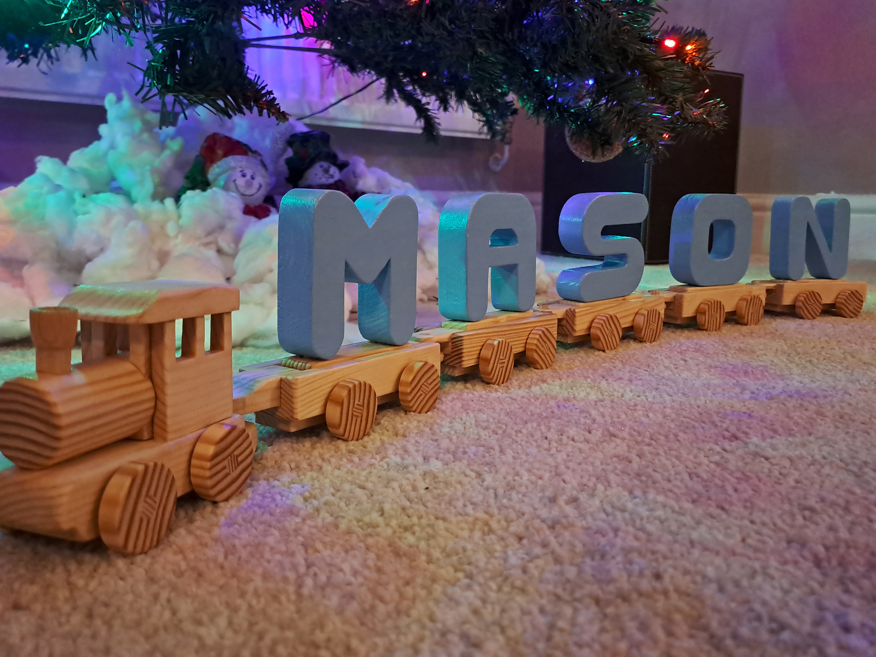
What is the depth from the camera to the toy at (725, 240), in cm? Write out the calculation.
Edge pixels: (710, 193), (710, 286)
Real span across the line of sight ≈ 9.0 cm
Span in pixels = 286 - 193 = 93 px
Focal length ≈ 700 px
Depth = focal length * real span / span in pixels = 700 * 9.0 / 93 = 67.7 cm
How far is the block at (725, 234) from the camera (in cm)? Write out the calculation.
Edge pixels: (710, 193), (710, 285)
Real span across the line of sight ≈ 8.9 cm
Span in pixels = 285 - 193 = 92 px
Depth = focal length * real span / span in pixels = 700 * 8.9 / 92 = 67.7 cm
